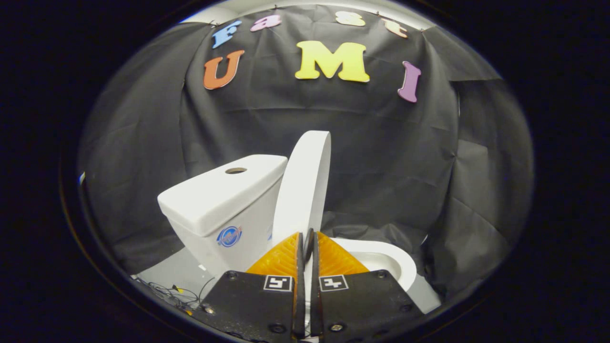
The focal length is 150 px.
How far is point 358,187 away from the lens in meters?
0.975

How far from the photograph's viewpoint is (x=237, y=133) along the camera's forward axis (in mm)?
898

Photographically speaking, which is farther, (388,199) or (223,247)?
(388,199)

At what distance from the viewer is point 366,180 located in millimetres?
945

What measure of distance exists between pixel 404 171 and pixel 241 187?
95.9 centimetres

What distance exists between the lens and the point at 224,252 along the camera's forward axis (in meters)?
0.167

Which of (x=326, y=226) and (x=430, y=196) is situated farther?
(x=326, y=226)

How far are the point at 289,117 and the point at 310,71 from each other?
0.350 metres

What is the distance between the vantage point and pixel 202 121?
32.00 inches

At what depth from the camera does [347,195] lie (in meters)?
1.011

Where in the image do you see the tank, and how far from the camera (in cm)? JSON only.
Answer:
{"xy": [223, 195], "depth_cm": 18.6}

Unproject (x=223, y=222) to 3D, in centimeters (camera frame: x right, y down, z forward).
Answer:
(-11.4, 7.4, 17.0)

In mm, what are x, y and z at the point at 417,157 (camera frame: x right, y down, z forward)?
(679, -117, 786)

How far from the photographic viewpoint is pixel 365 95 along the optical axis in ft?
2.306

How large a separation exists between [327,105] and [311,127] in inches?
6.88

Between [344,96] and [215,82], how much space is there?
86.5 cm

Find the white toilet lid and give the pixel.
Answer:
(302,191)

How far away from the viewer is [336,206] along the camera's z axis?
1.070m

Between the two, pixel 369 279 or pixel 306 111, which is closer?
pixel 369 279
